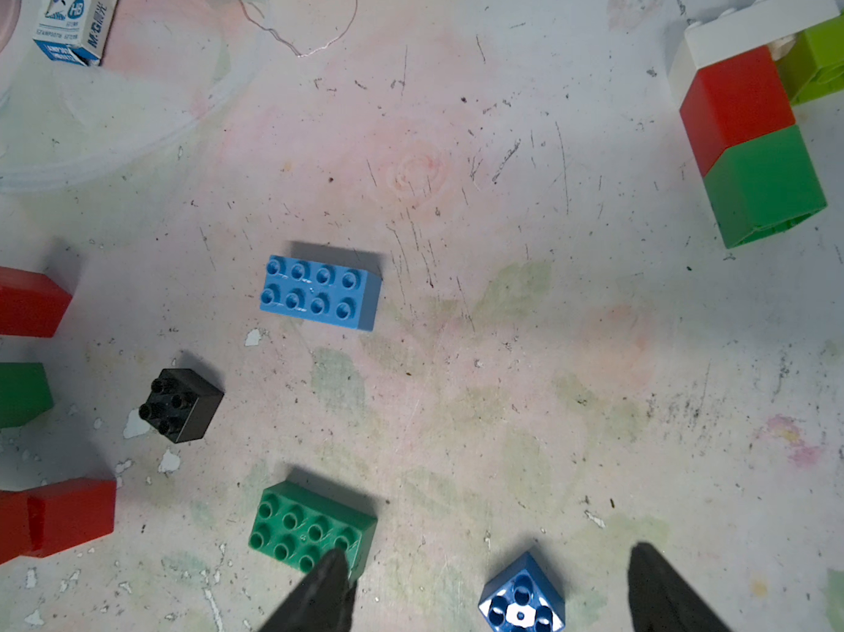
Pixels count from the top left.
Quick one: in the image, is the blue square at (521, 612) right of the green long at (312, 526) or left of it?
right
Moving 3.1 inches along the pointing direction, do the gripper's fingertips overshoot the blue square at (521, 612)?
yes
